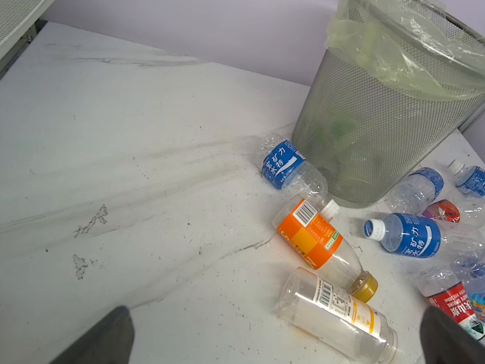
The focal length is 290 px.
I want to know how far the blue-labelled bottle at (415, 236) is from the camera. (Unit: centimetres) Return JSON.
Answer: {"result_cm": 44.6}
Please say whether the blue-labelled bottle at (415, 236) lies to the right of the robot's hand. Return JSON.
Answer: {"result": true}
